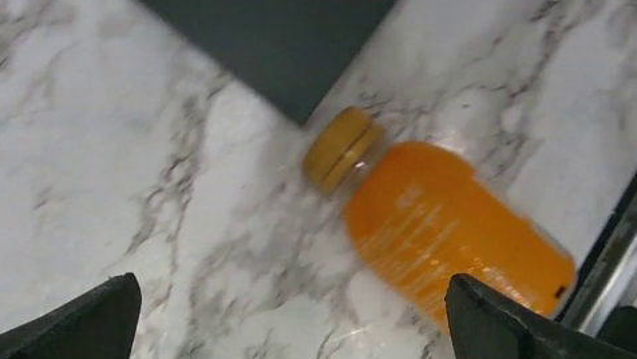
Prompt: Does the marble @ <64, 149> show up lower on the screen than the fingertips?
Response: No.

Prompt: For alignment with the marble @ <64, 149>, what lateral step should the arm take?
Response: 0.114 m to the left, approximately.

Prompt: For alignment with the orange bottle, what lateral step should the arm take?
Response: 0.050 m to the right, approximately.

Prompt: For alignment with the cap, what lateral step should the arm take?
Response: 0.023 m to the right, approximately.

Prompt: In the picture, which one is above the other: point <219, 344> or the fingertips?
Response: In the picture, the fingertips are above point <219, 344>.

